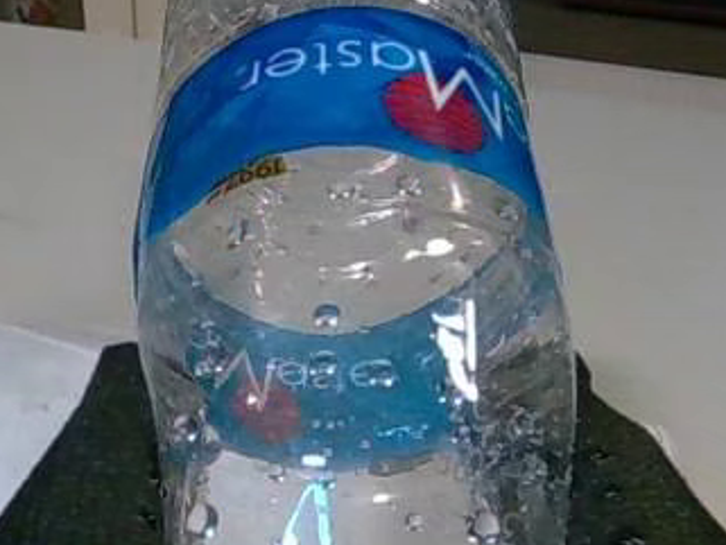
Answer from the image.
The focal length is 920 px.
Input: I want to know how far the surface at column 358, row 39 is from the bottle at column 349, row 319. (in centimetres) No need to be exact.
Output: 3 cm
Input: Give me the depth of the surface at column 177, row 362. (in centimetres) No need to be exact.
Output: 8 cm
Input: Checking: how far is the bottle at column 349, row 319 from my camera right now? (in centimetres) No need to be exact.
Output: 7 cm
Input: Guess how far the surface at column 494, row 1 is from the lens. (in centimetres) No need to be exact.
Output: 12 cm
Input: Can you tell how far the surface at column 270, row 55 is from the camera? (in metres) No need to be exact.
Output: 0.09 m
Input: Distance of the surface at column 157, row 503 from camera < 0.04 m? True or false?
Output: false
